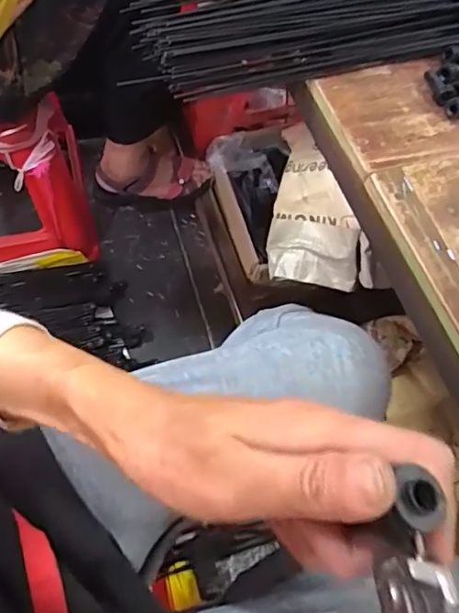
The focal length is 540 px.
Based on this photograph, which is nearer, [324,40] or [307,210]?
[324,40]

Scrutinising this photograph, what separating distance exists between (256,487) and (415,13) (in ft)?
1.602

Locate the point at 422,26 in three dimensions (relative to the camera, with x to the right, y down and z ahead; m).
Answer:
(0.185, -0.274, 0.510)

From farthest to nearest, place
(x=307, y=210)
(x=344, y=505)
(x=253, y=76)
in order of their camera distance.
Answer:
(x=307, y=210)
(x=253, y=76)
(x=344, y=505)

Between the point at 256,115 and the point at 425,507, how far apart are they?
89.2 centimetres

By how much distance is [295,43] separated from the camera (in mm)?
493

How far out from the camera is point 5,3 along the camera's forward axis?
513 millimetres

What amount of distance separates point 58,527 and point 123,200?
2.429 ft

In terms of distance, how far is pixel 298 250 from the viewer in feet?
2.959

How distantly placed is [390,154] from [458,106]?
3.13 inches

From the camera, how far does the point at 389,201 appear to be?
0.452m

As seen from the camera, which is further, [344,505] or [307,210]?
[307,210]

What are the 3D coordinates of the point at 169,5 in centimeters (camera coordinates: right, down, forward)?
(-5.9, -30.2, 49.3)

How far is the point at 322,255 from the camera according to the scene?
88.4 centimetres

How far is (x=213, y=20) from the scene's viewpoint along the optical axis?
477 mm

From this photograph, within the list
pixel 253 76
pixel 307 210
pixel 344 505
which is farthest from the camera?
pixel 307 210

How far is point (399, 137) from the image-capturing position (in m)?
0.477

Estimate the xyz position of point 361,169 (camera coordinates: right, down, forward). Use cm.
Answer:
(10.9, -12.1, 46.5)

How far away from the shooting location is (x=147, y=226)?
1277 millimetres

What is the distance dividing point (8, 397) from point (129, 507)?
6.62 inches

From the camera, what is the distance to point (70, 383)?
0.857ft

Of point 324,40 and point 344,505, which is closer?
point 344,505

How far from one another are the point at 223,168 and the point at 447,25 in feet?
1.887
